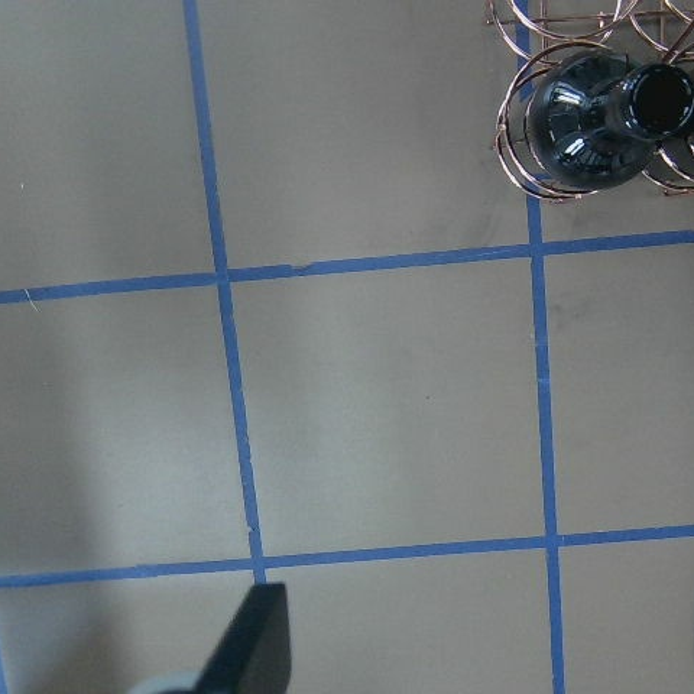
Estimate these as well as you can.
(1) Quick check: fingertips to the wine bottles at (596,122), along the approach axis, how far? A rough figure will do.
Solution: 18 centimetres
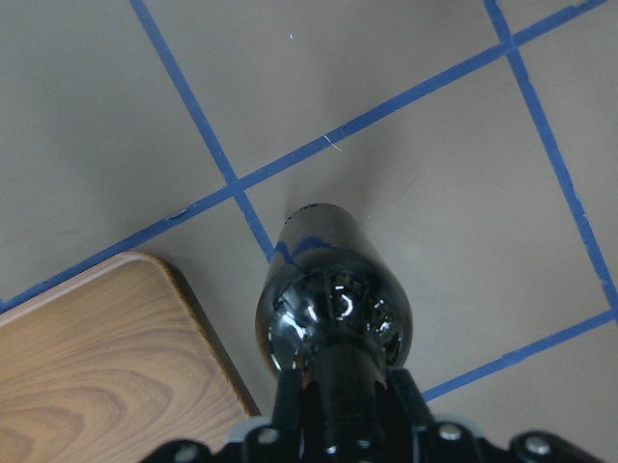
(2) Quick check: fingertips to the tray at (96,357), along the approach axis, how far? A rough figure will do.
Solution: 24 centimetres
